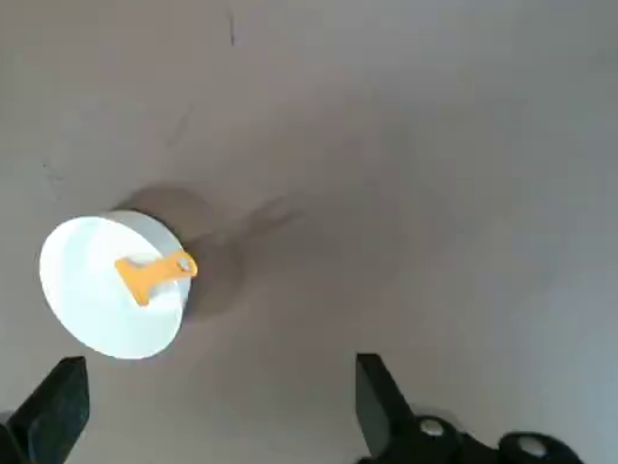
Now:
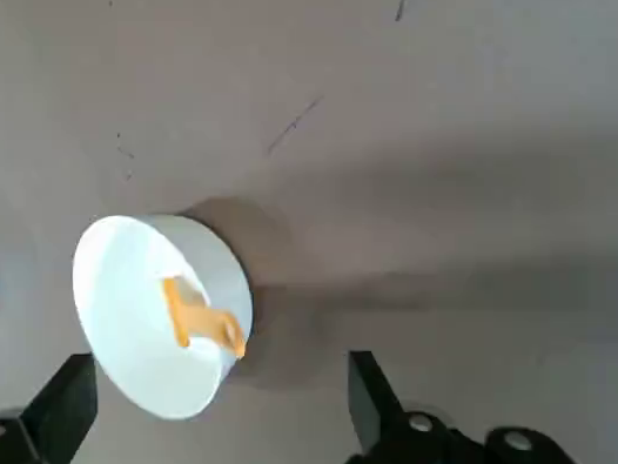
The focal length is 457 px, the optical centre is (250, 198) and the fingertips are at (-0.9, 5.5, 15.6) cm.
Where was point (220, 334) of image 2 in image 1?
[176, 269]
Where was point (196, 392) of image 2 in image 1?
[163, 331]
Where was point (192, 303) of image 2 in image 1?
[144, 266]
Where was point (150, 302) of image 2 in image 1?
[109, 284]
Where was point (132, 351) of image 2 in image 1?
[104, 323]
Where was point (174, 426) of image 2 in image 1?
[148, 368]
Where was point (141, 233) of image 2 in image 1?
[92, 227]
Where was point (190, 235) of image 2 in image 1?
[132, 217]
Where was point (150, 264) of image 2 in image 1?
[103, 254]
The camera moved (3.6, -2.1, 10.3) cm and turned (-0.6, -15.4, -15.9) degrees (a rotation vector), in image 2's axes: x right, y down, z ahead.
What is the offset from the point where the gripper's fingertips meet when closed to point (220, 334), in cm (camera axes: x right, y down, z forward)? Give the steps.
Match in image 1: (176, 269)
Lens distortion: small
Corrected for the turn = (176, 269) rotated by (0.6, 15.4, 15.9) degrees = (282, 258)
Shift in y = 258 - 334 = -76 px
Pixels from centre = 258 - 198 = 60 px
Depth = (focal length × move down - pixels from centre × move ahead) / shift = (457 × (-2.1) - 60 × 10.3) / (-76) = (-959.7 - 618) / (-76) = -1577.7 / (-76) = 20.8 cm
Right of the camera = (x - centre x) × depth / focal length = (220 - 250) × 20.8 / 457 = -1.4 cm
Down from the camera = (y - centre y) × depth / focal length = (334 - 198) × 20.8 / 457 = 6.2 cm
Offset = (right, down, depth) - fingertips = (-1.4, 6.2, 20.8) - (-0.9, 5.5, 15.6) = (-0.5, 0.7, 5.2) cm
Between the fingers? no
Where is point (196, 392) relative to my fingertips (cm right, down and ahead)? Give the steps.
Match in image 1: (163, 331)
Lens distortion: small
Corrected for the turn = (163, 331) rotated by (0.6, 15.4, 15.9) degrees = (254, 311)
Shift in y = 311 - 392 = -81 px
Pixels from centre = 311 - 198 = 113 px
Depth = (focal length × move down - pixels from centre × move ahead) / shift = (457 × (-2.1) - 113 × 10.3) / (-81) = (-959.7 - 1163.9) / (-81) = -2123.6 / (-81) = 26.2 cm
Right of the camera ≈ -3.1 cm
Down from the camera ≈ 11.3 cm
Offset = (right, down, depth) - fingertips = (-3.1, 11.3, 26.2) - (-0.9, 5.5, 15.6) = (-2.2, 5.8, 10.6) cm
Between the fingers? no
